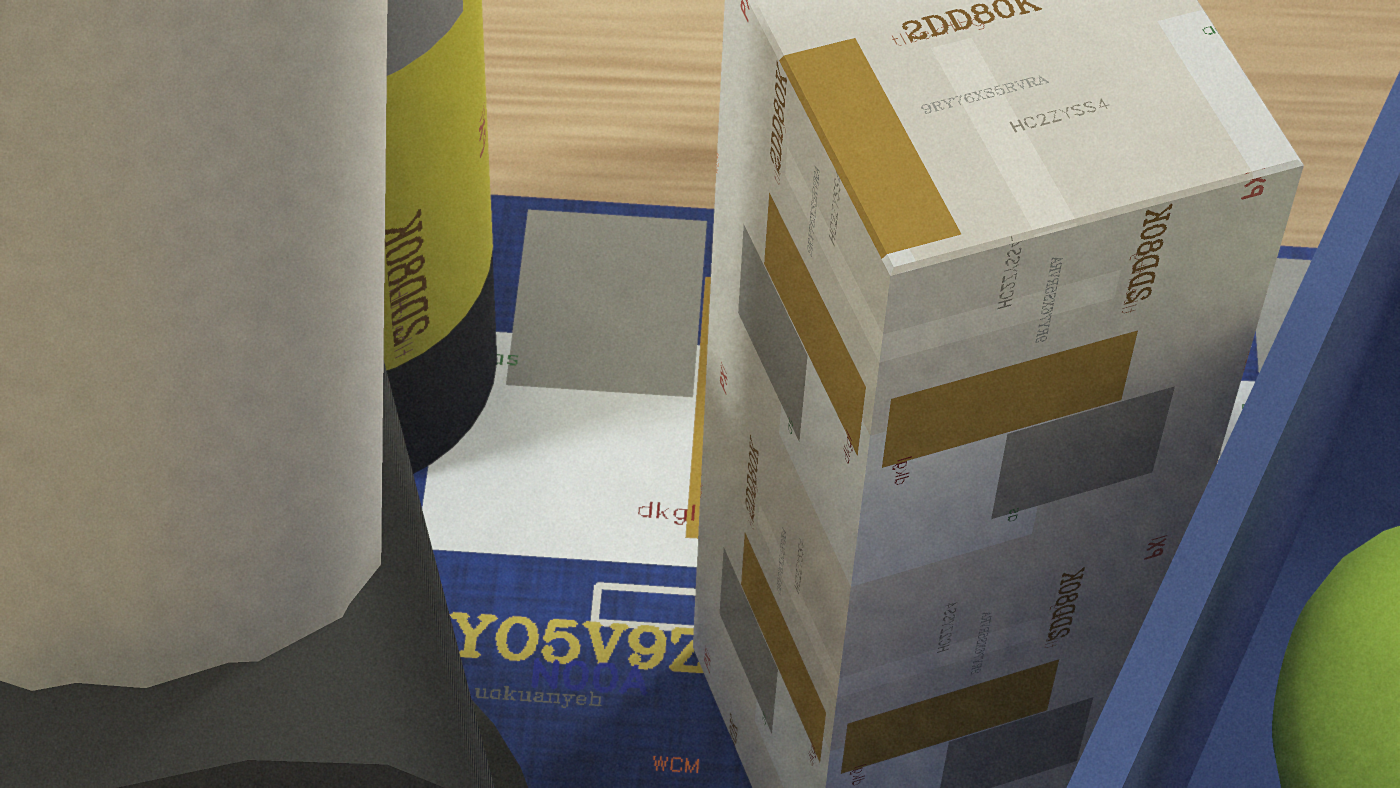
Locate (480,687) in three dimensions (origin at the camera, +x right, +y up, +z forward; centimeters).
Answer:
(-4.6, -6.1, 60.6)

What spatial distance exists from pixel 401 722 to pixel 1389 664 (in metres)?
0.144

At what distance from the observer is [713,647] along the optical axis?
0.593m

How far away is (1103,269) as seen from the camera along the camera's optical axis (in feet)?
1.421

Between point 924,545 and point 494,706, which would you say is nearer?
point 924,545

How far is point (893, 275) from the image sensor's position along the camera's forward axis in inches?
16.36

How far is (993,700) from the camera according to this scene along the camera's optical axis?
0.529 metres

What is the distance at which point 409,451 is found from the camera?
24.86 inches

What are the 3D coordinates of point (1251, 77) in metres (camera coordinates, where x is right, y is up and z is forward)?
(0.137, 0.079, 0.722)

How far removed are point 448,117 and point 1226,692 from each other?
0.200 m

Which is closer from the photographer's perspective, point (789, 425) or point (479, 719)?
point (789, 425)

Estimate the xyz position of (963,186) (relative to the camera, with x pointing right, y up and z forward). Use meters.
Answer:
(0.039, 0.030, 0.425)

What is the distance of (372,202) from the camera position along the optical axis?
1.243 ft

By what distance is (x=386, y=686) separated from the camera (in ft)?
1.420

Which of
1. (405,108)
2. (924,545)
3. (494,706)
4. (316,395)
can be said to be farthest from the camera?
(494,706)

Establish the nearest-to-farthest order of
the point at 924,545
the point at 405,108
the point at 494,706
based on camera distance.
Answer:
1. the point at 924,545
2. the point at 405,108
3. the point at 494,706

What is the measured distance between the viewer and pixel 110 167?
13.03 inches

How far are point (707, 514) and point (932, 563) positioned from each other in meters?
0.092

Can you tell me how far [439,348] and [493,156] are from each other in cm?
9.9

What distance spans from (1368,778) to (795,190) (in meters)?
0.123

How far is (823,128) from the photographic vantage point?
1.414ft

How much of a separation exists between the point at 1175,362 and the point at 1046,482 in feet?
0.101

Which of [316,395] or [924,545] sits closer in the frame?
[316,395]
